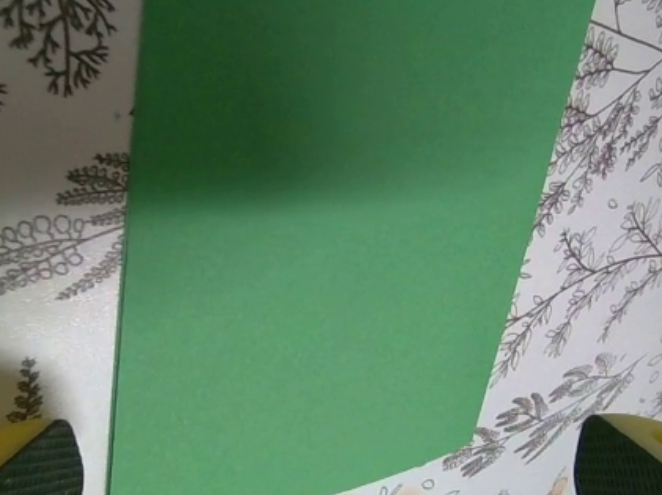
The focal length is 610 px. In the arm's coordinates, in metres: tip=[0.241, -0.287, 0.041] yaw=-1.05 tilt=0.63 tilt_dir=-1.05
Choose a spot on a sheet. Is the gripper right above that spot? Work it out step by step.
Sheet: pixel (342, 157)
Going straight down, the gripper lands at: (239, 355)
Error right in the picture ~ 0.023 m
Error up in the picture ~ 0.034 m
Picture right, in the arm's axes = (cos(yaw), sin(yaw)) = (cos(-1.05), sin(-1.05)) = (0.498, -0.867)
Picture up, in the arm's axes = (-sin(yaw), cos(yaw)) = (0.867, 0.498)
Move = error right * picture right + error up * picture up = 0.023 * (0.498, -0.867) + 0.034 * (0.867, 0.498) = (0.041, -0.003) m
Goal = tip + move = (0.241, -0.287) + (0.041, -0.003) = (0.282, -0.290) m
Distance to move = sqrt(0.041**2 + (-0.003)**2) = 0.041 m
Lined up (within 0.02 m)? 0.041 >= 0.02, so no
